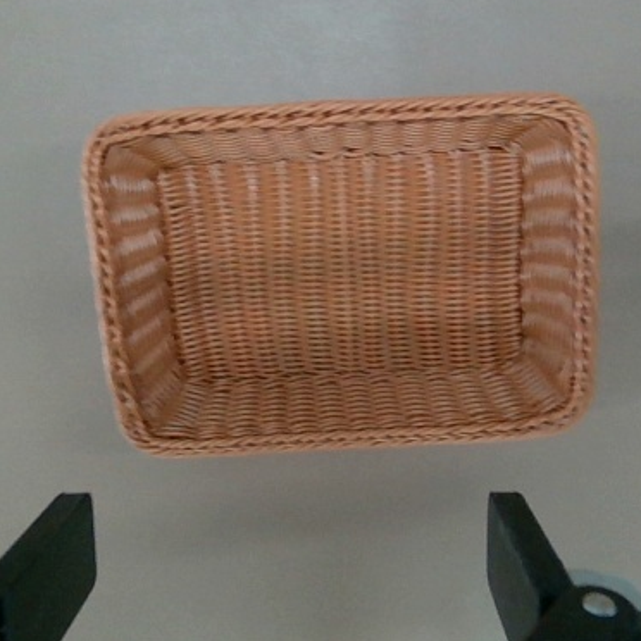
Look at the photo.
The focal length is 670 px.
What does the brown basket located at (331,274) measure across? Answer: 24.0 cm
What size is the brown basket located at (331,274) along its longest edge? Answer: 33.9 cm
Checking: how far is the brown basket located at (331,274) from my camera right now? Answer: 51.4 cm
